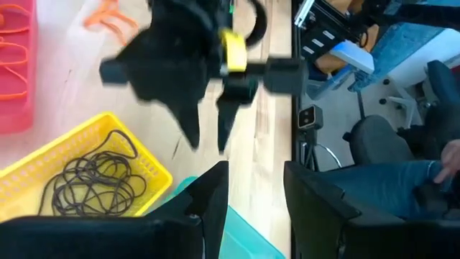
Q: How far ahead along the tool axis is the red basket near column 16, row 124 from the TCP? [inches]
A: 5.1 in
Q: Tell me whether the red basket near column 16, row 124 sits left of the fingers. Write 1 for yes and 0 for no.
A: 1
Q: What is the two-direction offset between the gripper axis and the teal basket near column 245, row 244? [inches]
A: Right: 0.4 in / down: 8.9 in
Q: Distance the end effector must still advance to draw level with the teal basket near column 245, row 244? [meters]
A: 0.177 m
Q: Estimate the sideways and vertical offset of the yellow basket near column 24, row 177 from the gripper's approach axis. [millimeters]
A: Left: 215 mm / down: 64 mm
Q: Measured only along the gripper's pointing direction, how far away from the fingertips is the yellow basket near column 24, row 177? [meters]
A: 0.101 m
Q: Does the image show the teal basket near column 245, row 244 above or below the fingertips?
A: Below
